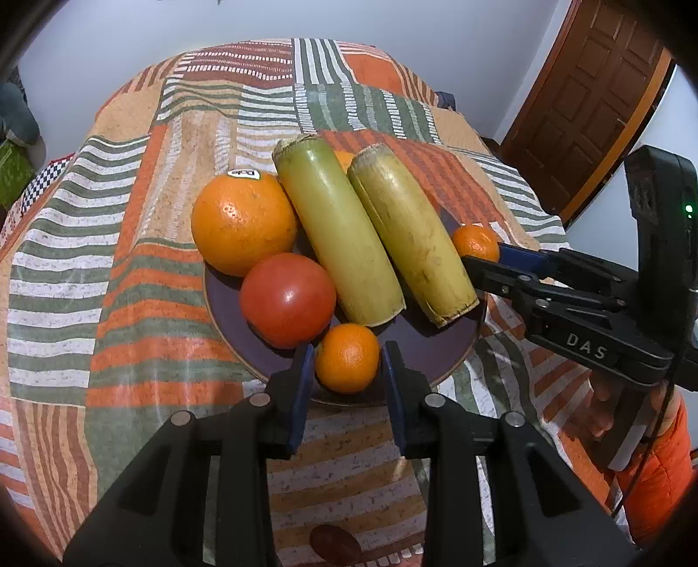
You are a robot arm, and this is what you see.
Seen from the camera, the tomato @ 288,298 lies at a depth of 117 mm.
For the small mandarin @ 347,358 versus the dark purple plate @ 441,349, the deeper object is the dark purple plate.
The z-distance from the camera to the surface at 387,89 is 386 mm.
Looking through the camera, the surface at 335,268 is about 137 mm away.
